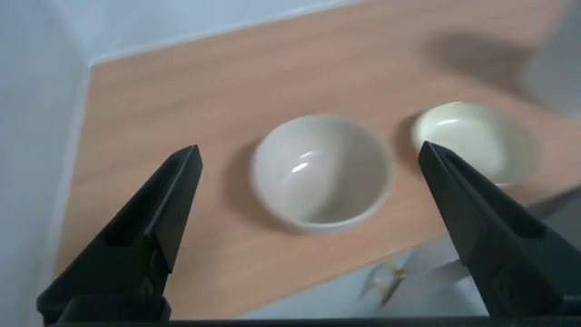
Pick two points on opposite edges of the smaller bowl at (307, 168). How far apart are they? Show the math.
Physical size: about 14.0 cm
Edge pixels: (256, 150), (386, 196)
Apparent size = sqrt((386 - 256)^2 + (196 - 150)^2) = 138 px
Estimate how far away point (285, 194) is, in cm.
34.4
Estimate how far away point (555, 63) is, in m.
0.41
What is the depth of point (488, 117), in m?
0.42
